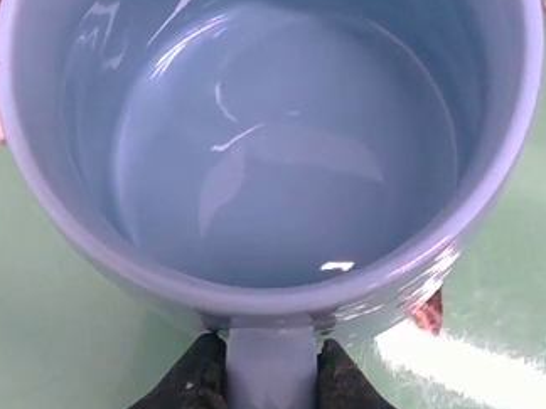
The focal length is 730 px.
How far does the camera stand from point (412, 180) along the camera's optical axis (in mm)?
152

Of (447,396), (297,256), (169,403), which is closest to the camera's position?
(169,403)

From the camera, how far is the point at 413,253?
0.364ft

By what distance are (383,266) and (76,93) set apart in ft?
0.226

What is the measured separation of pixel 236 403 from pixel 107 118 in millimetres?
68

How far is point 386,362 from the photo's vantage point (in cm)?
19.3

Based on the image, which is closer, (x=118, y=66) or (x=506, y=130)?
(x=506, y=130)

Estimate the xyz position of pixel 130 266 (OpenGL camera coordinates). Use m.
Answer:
(-0.021, -0.010, -0.110)

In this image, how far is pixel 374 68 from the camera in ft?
0.518

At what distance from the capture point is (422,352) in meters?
0.192

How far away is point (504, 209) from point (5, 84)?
135 mm

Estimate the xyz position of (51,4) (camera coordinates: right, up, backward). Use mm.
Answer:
(-38, 34, -130)

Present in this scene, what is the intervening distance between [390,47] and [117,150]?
0.062m

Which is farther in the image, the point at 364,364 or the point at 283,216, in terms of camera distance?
the point at 364,364

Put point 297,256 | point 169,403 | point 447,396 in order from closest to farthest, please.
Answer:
point 169,403 → point 297,256 → point 447,396

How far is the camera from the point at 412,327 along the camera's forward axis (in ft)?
0.637

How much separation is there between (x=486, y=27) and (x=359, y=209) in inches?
1.69

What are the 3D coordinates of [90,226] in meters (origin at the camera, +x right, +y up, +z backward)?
(-0.028, -0.004, -0.114)

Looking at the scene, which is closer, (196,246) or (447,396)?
(196,246)

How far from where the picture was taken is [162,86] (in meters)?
0.160

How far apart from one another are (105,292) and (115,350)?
0.017m

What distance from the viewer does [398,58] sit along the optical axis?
0.517 ft

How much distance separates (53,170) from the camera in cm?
12.0
